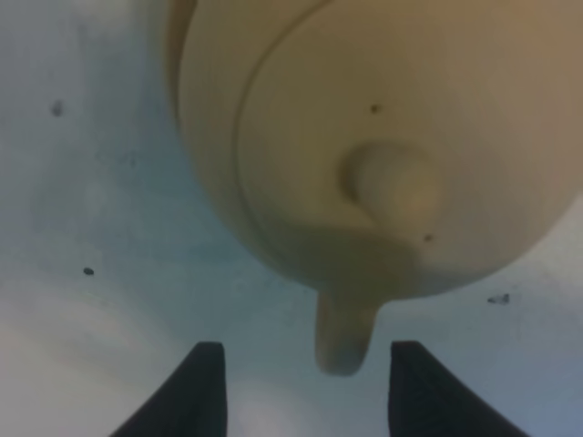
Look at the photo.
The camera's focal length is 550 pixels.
The camera sees the teapot at (383, 137) at a depth of 10.5 cm.
The camera is separated from the spot at pixel (255, 340) by 23.6 cm.
From where the picture was taken, the spot at pixel (21, 291) is about 23.1 cm away.
